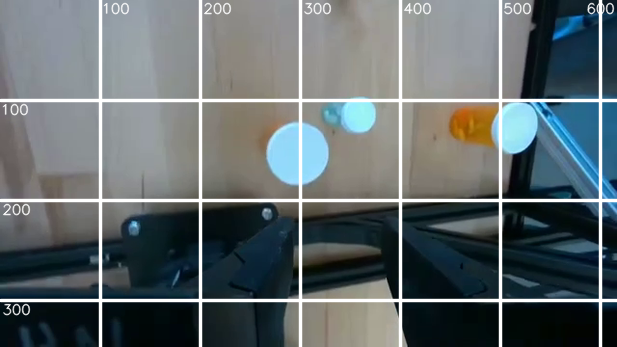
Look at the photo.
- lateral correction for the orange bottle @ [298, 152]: 0.019 m left.
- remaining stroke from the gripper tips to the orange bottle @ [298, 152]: 0.116 m.
